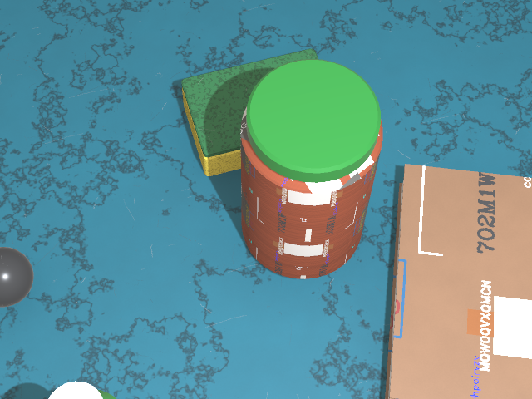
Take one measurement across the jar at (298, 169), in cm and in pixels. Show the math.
Real span ~ 8.1 cm
Endpoints: (241, 169), (376, 169)
Span in the image = 376 - 241 = 135 px
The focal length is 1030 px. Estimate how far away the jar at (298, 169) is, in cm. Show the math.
Depth = focal length * real span / span in the image = 1030 * 8.1 / 135 = 61.8 cm
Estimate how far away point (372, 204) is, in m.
0.73
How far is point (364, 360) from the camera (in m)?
0.68
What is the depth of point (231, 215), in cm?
72.5
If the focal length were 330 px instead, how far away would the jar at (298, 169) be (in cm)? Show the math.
Depth = focal length * real span / span in the image = 330 * 8.1 / 135 = 19.8 cm
